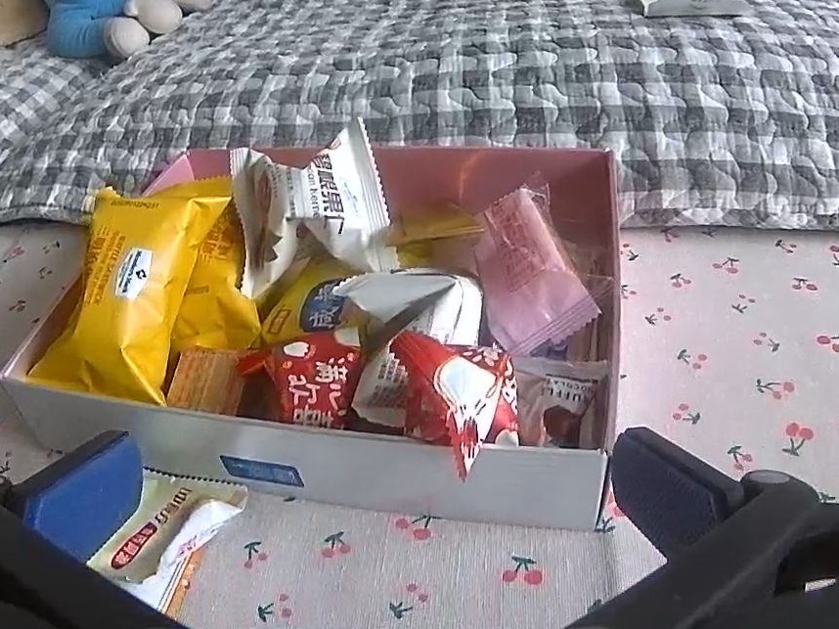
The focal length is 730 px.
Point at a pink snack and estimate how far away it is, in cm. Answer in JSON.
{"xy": [537, 300], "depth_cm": 27.3}
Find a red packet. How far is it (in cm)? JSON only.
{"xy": [461, 402], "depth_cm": 21.4}
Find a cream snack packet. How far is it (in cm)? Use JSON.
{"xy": [335, 199], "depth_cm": 31.8}
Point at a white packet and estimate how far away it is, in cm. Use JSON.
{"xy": [439, 304], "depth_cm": 27.1}
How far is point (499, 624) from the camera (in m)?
0.21
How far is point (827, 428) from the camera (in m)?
0.25
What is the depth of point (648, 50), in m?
0.41
